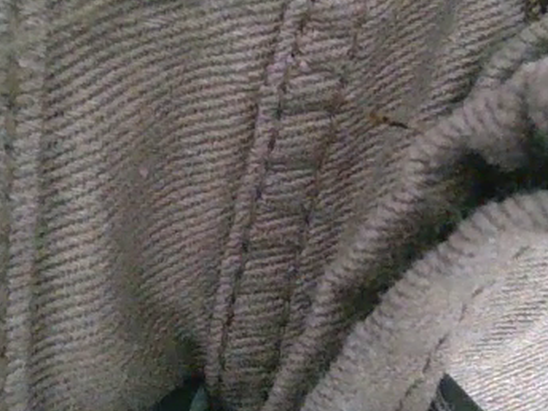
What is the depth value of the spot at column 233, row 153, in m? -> Looks like 0.082 metres.
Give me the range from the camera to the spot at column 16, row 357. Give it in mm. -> I'd say 84 millimetres.
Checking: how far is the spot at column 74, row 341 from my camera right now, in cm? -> Looks like 8.5 centimetres.
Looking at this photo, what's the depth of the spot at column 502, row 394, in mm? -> About 107 millimetres from the camera.
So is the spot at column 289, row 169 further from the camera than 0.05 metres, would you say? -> Yes.
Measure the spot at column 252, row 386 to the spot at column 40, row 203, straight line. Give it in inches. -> Around 1.6 inches.
